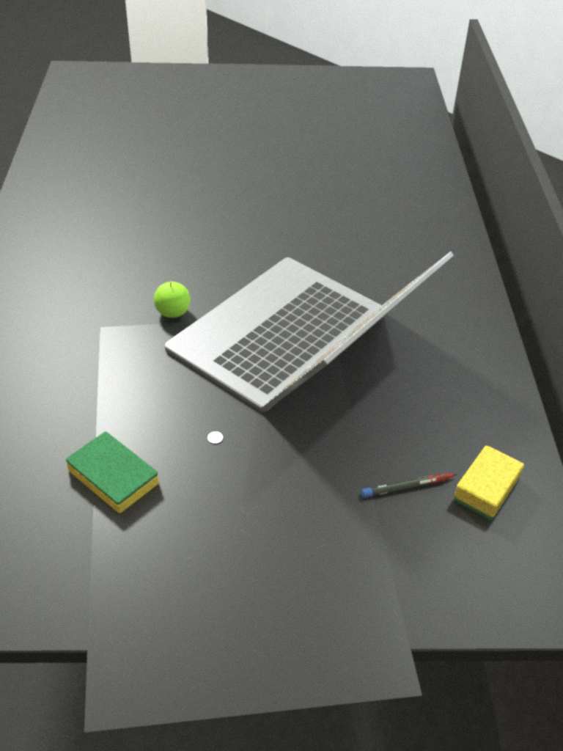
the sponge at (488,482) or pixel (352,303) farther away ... Pixel (352,303)
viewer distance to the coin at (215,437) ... 4 ft
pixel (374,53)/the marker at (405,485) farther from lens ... Pixel (374,53)
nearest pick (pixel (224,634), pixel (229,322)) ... Pixel (224,634)
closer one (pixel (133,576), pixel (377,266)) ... Pixel (133,576)
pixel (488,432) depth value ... 4 ft
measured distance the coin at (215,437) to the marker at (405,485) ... 1 ft
